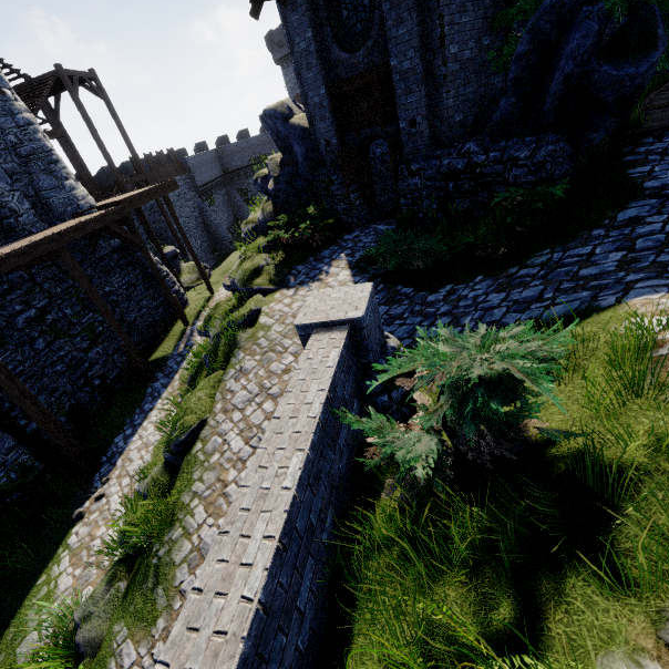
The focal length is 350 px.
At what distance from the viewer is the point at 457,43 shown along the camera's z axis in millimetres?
9072

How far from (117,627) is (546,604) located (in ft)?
21.8

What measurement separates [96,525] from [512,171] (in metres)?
13.1

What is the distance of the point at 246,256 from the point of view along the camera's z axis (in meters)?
13.7

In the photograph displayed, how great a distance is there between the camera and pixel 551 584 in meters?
1.97

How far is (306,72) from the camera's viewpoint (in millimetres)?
12013

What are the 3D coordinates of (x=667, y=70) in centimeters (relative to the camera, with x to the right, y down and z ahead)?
(1321, -1045, 1417)

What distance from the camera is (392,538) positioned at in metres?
3.03

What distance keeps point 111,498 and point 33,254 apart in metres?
7.20

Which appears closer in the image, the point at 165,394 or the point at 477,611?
the point at 477,611

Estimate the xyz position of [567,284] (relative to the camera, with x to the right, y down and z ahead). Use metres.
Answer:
(3.33, -0.71, 5.05)

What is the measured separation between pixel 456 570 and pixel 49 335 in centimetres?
1472

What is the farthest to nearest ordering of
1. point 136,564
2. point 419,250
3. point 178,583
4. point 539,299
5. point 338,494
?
1. point 419,250
2. point 136,564
3. point 178,583
4. point 539,299
5. point 338,494

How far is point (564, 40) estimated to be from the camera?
733 cm

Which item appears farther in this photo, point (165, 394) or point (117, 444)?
point (165, 394)

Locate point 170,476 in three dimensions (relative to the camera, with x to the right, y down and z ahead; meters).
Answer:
(-3.55, 3.09, 7.63)

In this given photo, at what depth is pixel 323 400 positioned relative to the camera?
3510 millimetres

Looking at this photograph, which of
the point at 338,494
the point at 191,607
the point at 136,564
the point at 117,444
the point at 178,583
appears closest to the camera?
the point at 191,607

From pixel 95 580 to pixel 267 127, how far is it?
16.0 m

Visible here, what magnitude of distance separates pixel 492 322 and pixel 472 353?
313 centimetres

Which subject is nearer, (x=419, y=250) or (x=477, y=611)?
(x=477, y=611)

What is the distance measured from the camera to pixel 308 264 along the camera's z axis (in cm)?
1223

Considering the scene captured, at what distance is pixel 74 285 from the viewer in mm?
14123
